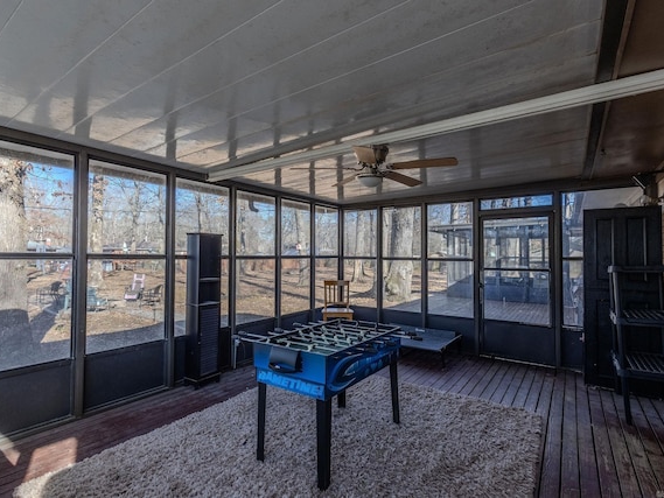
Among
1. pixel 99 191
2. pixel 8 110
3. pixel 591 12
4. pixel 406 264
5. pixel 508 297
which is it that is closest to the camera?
pixel 591 12

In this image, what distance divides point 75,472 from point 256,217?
12.0ft

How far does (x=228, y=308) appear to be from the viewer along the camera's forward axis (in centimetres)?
492

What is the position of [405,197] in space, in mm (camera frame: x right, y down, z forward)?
(1295, -911, 6401)

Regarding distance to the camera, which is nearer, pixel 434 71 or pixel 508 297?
pixel 434 71

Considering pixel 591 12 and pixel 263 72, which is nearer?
pixel 591 12

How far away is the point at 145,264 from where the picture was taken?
4001 millimetres

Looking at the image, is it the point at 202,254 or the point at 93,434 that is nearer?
the point at 93,434

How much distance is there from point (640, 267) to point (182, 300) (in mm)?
4885

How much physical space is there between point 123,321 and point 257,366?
1970mm

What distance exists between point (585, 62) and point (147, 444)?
13.0 feet

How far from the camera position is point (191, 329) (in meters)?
4.23

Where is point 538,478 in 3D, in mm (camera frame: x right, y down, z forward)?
(1465, 1635, 2601)

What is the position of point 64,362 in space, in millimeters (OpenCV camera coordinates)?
(-2558, 1082, 3335)

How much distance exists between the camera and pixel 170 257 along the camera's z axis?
4192 millimetres

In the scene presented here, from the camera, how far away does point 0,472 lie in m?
2.52

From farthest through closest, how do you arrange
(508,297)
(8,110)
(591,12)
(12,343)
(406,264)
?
(406,264)
(508,297)
(12,343)
(8,110)
(591,12)

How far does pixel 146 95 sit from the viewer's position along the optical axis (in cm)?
233

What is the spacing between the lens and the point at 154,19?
5.18 feet

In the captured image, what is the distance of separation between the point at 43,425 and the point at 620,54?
16.4 feet

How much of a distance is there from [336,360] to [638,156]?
3.77 m

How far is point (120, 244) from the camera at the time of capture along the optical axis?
3.78 m

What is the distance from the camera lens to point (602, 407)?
3783 mm
